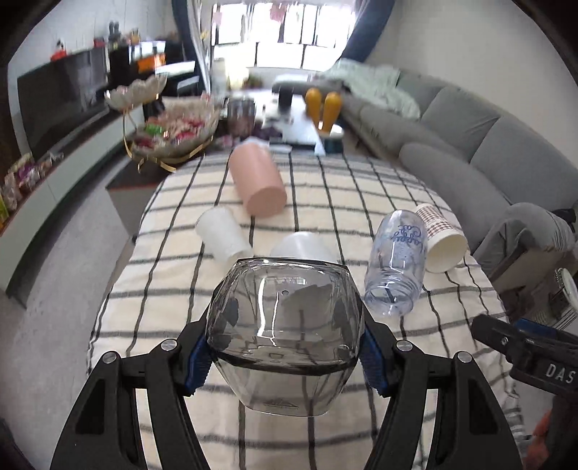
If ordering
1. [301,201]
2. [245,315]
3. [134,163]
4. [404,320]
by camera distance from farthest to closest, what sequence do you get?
[134,163], [301,201], [404,320], [245,315]

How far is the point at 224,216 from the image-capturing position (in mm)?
244

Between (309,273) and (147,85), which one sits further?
(147,85)

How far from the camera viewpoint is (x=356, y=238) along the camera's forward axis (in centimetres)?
30.4

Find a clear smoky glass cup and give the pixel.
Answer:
[285,325]

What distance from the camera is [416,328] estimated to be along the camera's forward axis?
0.216m

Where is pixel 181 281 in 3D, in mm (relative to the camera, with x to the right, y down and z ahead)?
(-122, 42, 234)

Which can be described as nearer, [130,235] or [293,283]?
[293,283]

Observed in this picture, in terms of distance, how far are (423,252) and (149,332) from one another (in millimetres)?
309

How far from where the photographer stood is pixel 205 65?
2.237 metres

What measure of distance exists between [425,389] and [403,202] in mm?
394

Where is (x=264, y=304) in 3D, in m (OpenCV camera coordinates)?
(-0.009, 0.025, 0.090)

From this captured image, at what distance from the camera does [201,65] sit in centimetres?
214.1

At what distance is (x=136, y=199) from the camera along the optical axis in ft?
1.763

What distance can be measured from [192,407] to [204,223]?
193 millimetres

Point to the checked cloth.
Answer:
(173,282)

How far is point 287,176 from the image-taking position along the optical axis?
1.284ft

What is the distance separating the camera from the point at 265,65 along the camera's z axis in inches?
132.05

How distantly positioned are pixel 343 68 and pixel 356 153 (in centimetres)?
147.5
